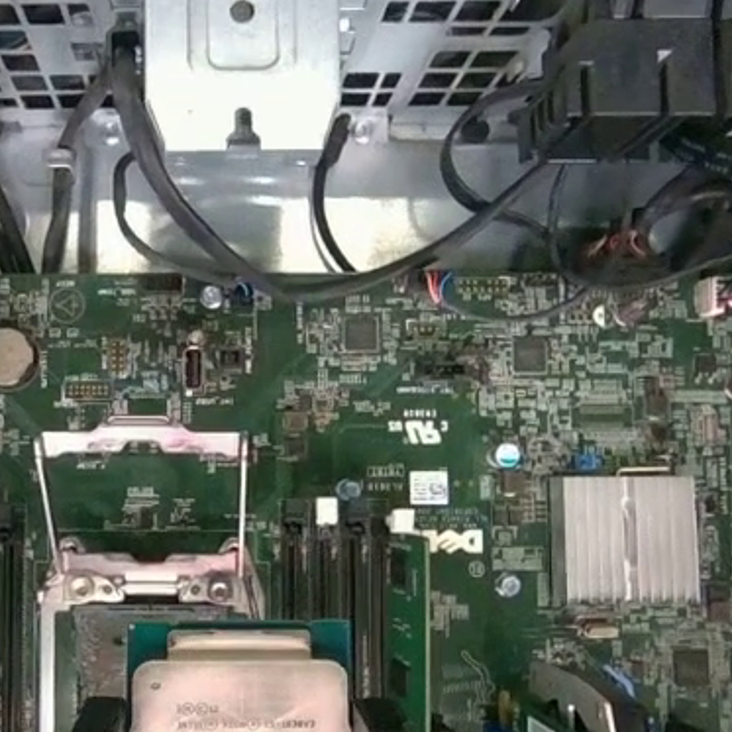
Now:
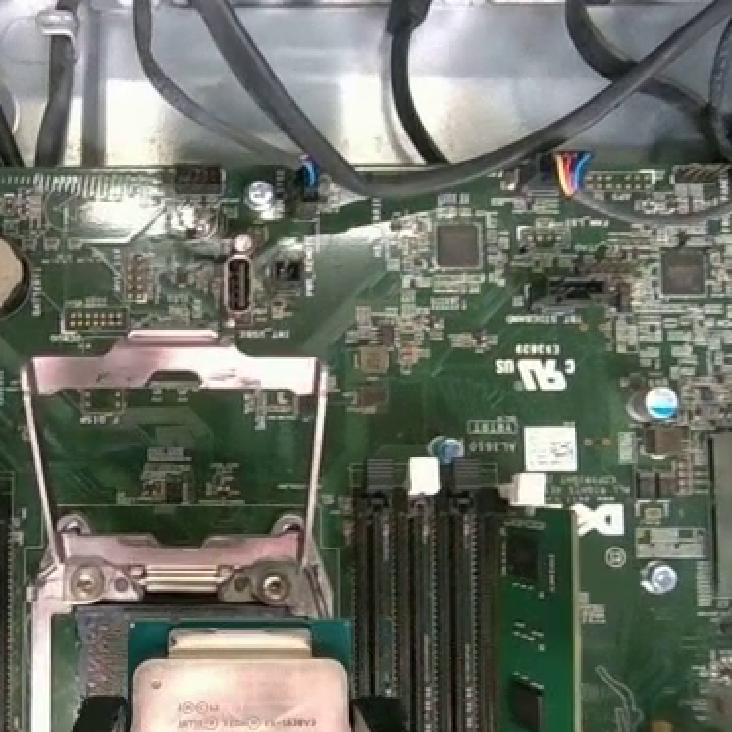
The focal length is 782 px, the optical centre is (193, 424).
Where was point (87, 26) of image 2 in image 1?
[82, 157]
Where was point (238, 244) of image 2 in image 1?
[193, 337]
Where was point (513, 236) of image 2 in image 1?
[402, 327]
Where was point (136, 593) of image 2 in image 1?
[118, 596]
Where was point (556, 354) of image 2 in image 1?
[434, 416]
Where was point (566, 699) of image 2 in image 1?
[422, 673]
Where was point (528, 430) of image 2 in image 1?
[413, 474]
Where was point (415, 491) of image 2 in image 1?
[321, 522]
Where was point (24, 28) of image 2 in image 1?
[33, 159]
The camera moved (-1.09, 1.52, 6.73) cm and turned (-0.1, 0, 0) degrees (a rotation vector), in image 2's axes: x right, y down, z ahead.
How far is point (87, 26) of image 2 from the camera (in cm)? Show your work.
In image 1: (82, 157)
Lens distortion: small
With the camera's turn undone = (82, 157) rotated by (0.1, 0, 0) degrees = (82, 155)
Shift in y = 155 - 26 = 129 px
Pixels from centre = 155 - 424 = -269 px
Depth = (focal length * move down - pixels from centre * move ahead) / shift = (782 * 1.52 - (-269) * 6.73) / 129 = (1188.64 - (-1810.37)) / 129 = 2999.01 / 129 = 23.2 cm
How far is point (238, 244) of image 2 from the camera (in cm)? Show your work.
In image 1: (193, 337)
Lens distortion: small
With the camera's turn undone = (193, 337) rotated by (0.1, 0, 0) degrees = (193, 336)
Shift in y = 336 - 244 = 92 px
Pixels from centre = 336 - 424 = -88 px
Depth = (focal length * move down - pixels from centre * move ahead) / shift = (782 * 1.52 - (-88) * 6.73) / 92 = (1188.64 - (-592.24)) / 92 = 1780.88 / 92 = 19.4 cm
